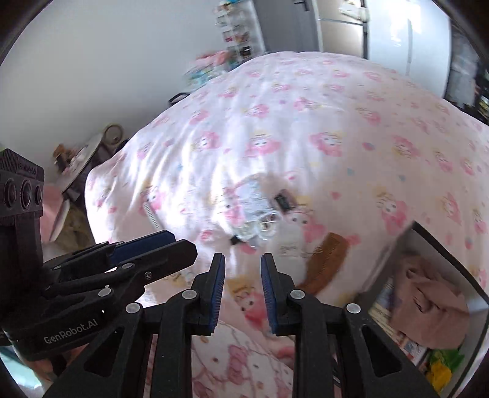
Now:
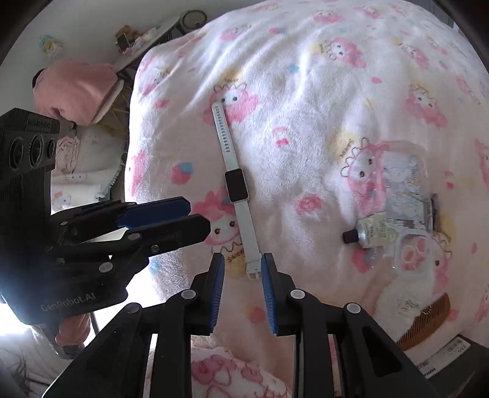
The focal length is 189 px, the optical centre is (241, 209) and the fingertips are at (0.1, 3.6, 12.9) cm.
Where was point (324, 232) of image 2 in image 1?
[219, 244]
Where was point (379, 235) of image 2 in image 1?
[249, 230]
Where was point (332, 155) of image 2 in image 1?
[210, 205]
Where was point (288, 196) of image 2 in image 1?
[194, 236]
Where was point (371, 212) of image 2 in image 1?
[241, 222]
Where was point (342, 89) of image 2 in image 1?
[207, 167]
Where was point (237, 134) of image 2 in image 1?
[160, 216]
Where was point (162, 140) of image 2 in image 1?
[119, 230]
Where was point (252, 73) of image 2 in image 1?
[159, 178]
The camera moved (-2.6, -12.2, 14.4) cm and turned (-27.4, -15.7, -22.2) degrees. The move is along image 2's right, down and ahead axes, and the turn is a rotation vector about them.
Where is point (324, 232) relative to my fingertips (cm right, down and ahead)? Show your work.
Same point in image 1: (219, 244)
Lens distortion: small
Corrected for the turn = (219, 244) rotated by (27.4, 15.7, 22.2) degrees = (277, 152)
Disparity in y = 152 - 232 = -80 px
Pixels from centre = 152 - 209 = -57 px
Depth = (focal length * move down - pixels from centre * move ahead) / disparity = (189 * (-12.2) - (-57) * 14.4) / (-80) = (-2305.8 - (-820.8)) / (-80) = -1485 / (-80) = 18.6 cm
Right of the camera ~ 8.8 cm
Down from the camera ~ 2.4 cm
From the fingertips = (right, down, depth) - fingertips = (8.8, 2.4, 18.6) - (0.1, 3.6, 12.9) = (8.7, -1.2, 5.7) cm
Would the fingertips close on that exact spot? no
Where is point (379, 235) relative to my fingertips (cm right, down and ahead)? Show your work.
Same point in image 1: (249, 230)
Lens distortion: too large to triangulate
Estimated depth ~ 15.9 cm
Right of the camera ~ 14.5 cm
Down from the camera ~ 2.7 cm
From the fingertips = (right, down, depth) - fingertips = (14.5, 2.7, 15.9) - (0.1, 3.6, 12.9) = (14.4, -0.9, 3.0) cm
Would the fingertips close on that exact spot? no
